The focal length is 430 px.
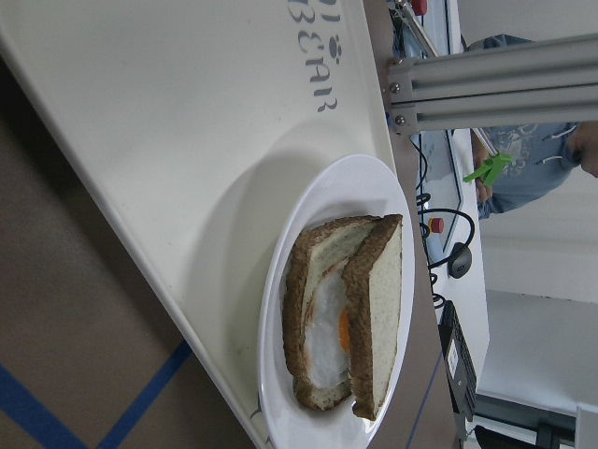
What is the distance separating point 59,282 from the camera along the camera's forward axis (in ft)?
0.558

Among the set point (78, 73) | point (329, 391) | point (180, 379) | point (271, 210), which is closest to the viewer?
point (78, 73)

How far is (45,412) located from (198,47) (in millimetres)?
177

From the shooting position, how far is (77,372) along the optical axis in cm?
17.9

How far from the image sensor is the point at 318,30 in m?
0.309

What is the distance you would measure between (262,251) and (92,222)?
11.3 centimetres

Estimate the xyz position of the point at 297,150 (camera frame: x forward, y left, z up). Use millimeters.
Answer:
(298, 1, 53)

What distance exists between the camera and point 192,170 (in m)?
0.221

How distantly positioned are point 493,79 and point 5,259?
366mm

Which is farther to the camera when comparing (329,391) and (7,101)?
(329,391)

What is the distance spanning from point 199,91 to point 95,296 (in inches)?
4.38

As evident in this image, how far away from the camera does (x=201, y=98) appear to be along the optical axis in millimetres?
223

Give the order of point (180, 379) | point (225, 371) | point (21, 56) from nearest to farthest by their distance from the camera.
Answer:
point (21, 56) → point (180, 379) → point (225, 371)

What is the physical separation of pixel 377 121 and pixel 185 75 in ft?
0.703

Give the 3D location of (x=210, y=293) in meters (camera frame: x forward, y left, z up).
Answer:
(0.237, 0.048, -0.036)

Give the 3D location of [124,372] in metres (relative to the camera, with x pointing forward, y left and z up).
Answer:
(0.198, 0.079, -0.066)

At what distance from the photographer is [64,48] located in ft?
0.537

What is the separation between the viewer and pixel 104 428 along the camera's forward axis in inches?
7.52

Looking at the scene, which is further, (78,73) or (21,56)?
(78,73)

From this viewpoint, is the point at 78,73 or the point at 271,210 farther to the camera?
the point at 271,210

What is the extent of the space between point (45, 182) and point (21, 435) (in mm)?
95

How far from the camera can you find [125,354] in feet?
0.648

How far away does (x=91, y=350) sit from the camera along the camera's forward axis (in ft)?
0.602
